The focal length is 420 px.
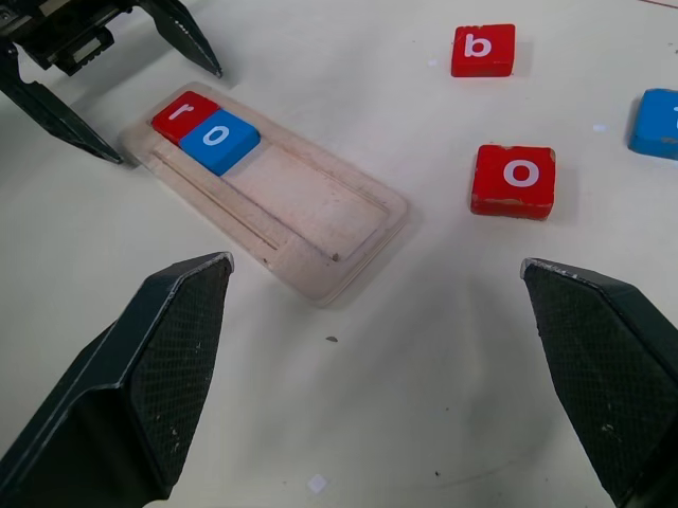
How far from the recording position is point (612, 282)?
0.252 ft

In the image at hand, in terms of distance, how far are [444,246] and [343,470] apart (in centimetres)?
9.0

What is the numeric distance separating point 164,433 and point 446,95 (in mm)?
201

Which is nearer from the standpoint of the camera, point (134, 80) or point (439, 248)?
point (439, 248)

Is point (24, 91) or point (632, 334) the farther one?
point (24, 91)

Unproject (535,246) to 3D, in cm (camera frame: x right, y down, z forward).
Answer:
(7.6, -0.3, 15.7)

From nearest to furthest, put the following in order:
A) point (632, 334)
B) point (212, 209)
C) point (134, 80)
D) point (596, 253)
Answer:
point (632, 334), point (596, 253), point (212, 209), point (134, 80)

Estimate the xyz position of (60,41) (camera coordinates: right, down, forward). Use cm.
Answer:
(-14.3, -11.2, 21.7)

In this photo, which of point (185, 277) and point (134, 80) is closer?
point (185, 277)

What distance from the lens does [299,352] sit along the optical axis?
0.15 m

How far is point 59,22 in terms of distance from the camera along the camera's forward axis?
21.2cm

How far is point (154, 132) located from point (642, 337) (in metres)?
0.25

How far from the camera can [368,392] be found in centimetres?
14.2

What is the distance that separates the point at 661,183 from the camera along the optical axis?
15.7 cm

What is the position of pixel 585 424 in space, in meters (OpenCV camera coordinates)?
(0.046, 0.032, 0.076)

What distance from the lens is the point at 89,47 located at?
0.23 meters

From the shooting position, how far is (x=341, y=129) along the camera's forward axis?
0.707 ft

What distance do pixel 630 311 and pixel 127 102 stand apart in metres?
0.29

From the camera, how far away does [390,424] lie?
134 millimetres

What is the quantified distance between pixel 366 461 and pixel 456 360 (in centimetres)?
4.4

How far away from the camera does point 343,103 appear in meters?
0.23

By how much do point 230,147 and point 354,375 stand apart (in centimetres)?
13.1

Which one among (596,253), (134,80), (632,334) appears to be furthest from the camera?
(134,80)
